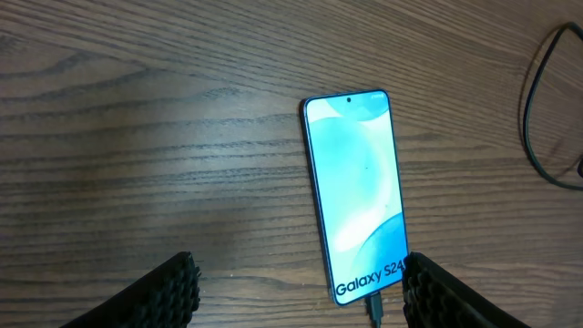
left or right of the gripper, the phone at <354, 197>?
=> right
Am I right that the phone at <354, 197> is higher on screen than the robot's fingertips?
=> yes
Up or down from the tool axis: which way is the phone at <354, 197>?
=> down
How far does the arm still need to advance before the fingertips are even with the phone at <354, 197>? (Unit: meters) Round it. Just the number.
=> 0.12
